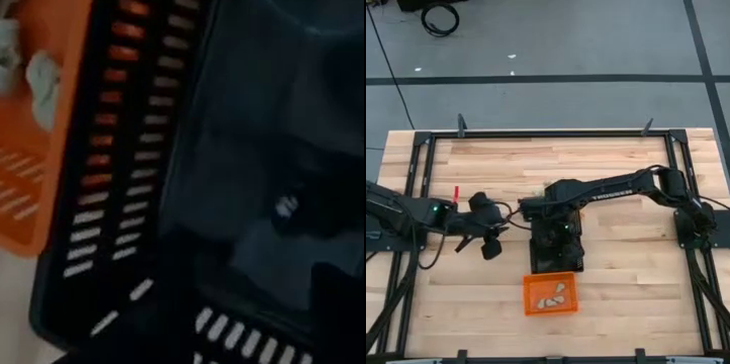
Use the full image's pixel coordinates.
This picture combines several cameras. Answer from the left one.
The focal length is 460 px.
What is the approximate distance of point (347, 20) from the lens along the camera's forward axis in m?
0.152

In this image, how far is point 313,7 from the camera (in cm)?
15.6

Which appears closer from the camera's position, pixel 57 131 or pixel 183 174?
pixel 57 131

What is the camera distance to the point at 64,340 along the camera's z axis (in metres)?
0.155

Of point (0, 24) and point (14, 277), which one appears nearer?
point (0, 24)

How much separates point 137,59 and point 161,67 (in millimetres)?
14

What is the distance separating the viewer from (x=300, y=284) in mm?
174

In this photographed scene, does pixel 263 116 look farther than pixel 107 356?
Yes

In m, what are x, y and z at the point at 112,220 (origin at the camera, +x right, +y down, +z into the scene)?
(-0.026, 0.014, 0.173)

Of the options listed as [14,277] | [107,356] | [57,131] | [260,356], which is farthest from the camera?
[14,277]

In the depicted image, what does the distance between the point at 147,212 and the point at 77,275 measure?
3.8 cm

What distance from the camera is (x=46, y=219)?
0.146m

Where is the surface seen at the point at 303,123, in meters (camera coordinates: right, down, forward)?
(0.043, -0.021, 0.164)

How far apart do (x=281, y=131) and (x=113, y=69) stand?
63 millimetres

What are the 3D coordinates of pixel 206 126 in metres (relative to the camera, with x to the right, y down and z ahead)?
(0.009, -0.021, 0.179)

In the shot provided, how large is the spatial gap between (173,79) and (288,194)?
0.195ft

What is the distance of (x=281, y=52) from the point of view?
16.3cm

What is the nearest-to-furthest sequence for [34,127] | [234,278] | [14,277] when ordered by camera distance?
[234,278] < [34,127] < [14,277]

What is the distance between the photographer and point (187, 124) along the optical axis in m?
0.182

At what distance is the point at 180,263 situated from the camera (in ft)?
0.635

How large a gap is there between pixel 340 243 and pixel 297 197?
0.023 m

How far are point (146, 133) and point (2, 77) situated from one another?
0.229 feet

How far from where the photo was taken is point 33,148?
21.1 centimetres
